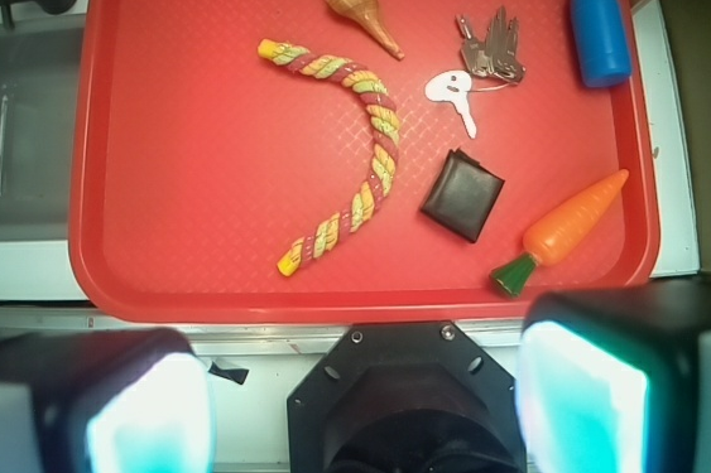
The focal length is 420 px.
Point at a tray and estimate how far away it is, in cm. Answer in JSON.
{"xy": [214, 204], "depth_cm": 28.5}
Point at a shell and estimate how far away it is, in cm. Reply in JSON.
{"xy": [360, 6], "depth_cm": 29.3}
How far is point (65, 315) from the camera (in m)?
0.286
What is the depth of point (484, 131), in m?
0.295
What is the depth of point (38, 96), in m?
0.305
